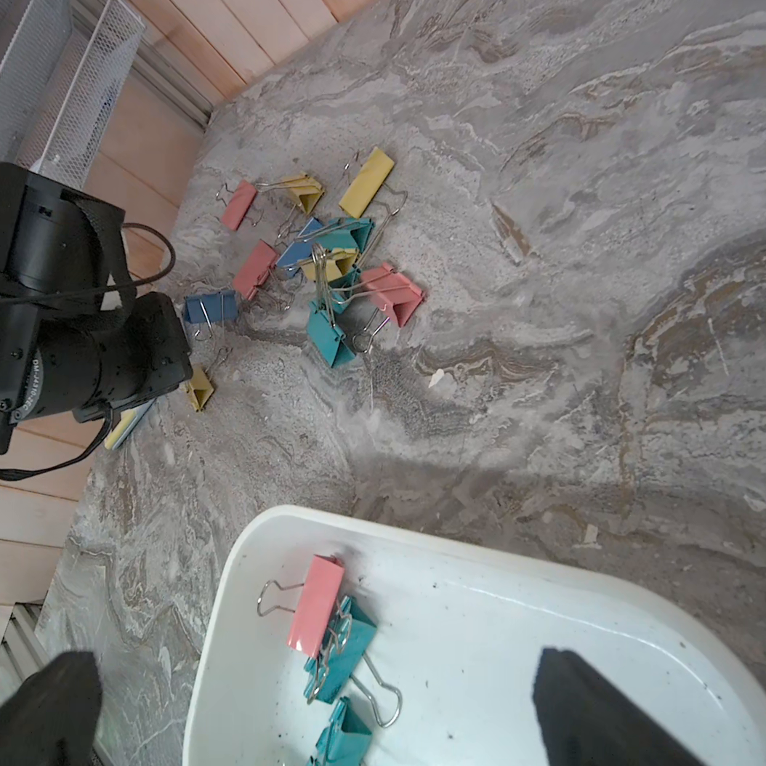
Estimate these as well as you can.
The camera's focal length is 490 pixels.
What's the straight-line gap from fingertip to the teal binder clip near 350,632 in millimeters? Just the number.
Answer:
186
What's the straight-line gap from fingertip to the pink binder clip near 394,293 in millimeters? Just the number.
Answer:
278
